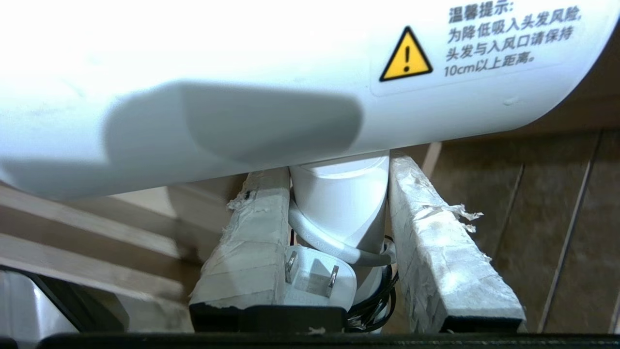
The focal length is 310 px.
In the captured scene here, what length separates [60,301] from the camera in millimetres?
476

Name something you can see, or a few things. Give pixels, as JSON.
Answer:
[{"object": "barrel", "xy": [271, 72]}]
